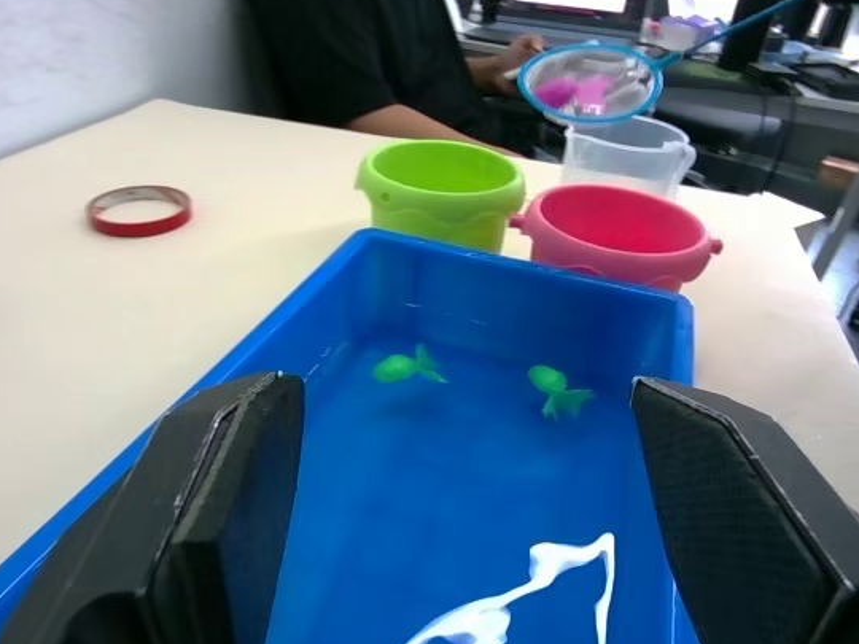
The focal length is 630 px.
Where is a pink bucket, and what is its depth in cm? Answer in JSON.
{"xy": [621, 234], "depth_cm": 45.2}
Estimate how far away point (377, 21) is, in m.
0.921
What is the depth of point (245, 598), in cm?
6.6
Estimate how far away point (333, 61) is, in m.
0.896
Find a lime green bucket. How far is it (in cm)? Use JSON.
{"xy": [476, 197], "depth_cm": 41.6}
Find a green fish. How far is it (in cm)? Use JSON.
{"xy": [551, 380], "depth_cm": 36.8}
